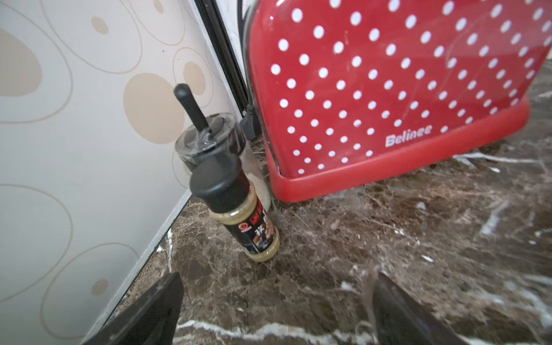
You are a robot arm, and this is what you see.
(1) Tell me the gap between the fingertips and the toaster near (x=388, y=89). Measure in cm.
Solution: Roughly 15.4cm.
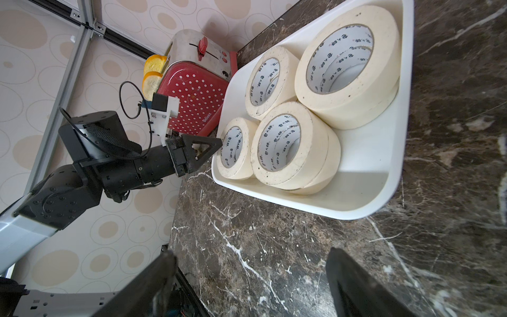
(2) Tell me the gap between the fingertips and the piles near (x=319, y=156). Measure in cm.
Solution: Roughly 15.7cm.
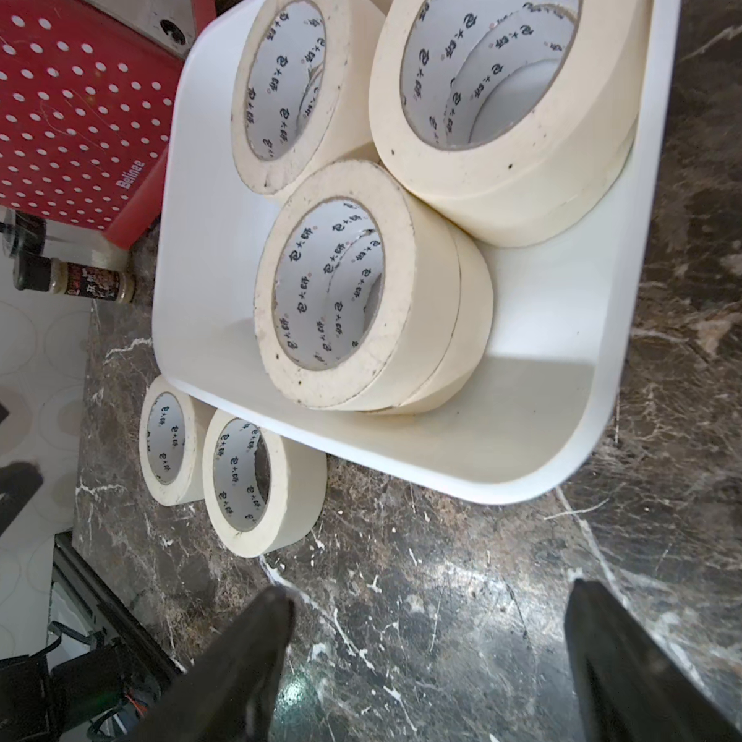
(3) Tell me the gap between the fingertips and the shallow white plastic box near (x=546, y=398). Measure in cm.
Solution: Roughly 14.1cm.
